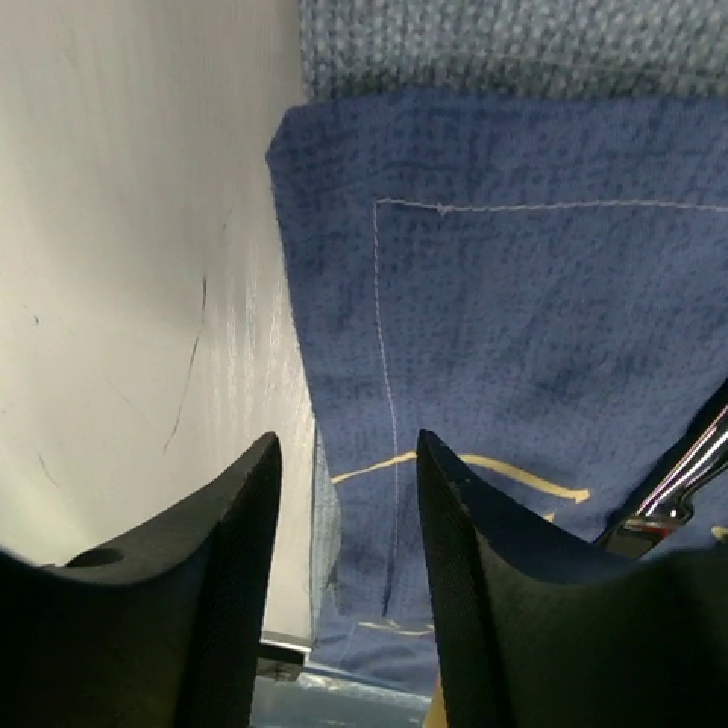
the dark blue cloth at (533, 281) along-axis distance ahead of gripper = 1.2 cm
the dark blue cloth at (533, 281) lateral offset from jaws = Right: 4.0 cm
